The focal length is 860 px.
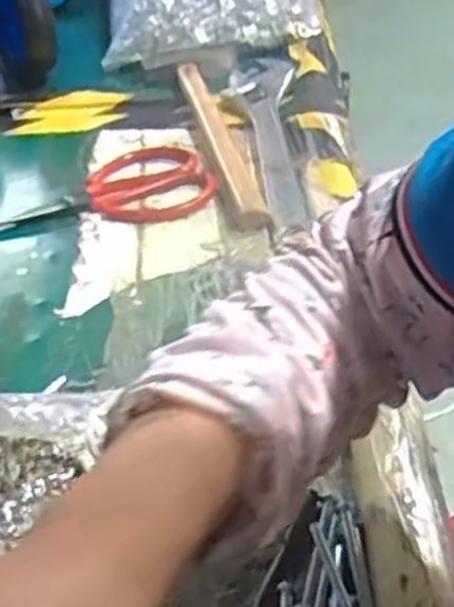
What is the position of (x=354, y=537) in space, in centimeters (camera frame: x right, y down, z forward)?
(6.8, 12.3, 45.6)

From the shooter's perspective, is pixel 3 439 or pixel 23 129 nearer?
pixel 3 439

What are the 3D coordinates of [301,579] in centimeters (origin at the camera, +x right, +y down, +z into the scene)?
(3.9, 14.3, 44.8)

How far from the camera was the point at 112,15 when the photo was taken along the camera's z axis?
0.92 metres

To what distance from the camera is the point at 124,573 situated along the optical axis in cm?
26.2

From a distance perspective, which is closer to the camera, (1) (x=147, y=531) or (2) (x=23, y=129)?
(1) (x=147, y=531)

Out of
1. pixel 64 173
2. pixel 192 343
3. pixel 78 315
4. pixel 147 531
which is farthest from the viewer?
pixel 64 173

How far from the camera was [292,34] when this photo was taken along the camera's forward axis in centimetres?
89.0

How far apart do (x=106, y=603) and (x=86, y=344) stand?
1.148ft

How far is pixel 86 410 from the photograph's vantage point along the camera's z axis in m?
0.53

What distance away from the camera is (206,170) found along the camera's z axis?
28.54 inches

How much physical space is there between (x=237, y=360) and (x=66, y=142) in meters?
0.51

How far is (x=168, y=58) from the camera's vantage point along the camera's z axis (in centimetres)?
86.1

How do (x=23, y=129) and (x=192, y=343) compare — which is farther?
(x=23, y=129)

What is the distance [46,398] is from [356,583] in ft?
0.72

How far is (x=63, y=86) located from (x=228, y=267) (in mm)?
331

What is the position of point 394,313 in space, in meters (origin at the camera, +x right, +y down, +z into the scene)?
(0.073, 0.004, 0.373)

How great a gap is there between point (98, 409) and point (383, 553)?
0.629 feet

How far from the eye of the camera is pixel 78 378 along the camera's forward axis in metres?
0.56

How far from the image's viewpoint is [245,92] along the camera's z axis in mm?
814

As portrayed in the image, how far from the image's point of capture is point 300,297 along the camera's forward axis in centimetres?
37.4

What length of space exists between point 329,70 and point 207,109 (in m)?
0.15

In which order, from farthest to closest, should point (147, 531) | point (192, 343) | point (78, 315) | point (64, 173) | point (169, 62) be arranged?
point (169, 62)
point (64, 173)
point (78, 315)
point (192, 343)
point (147, 531)
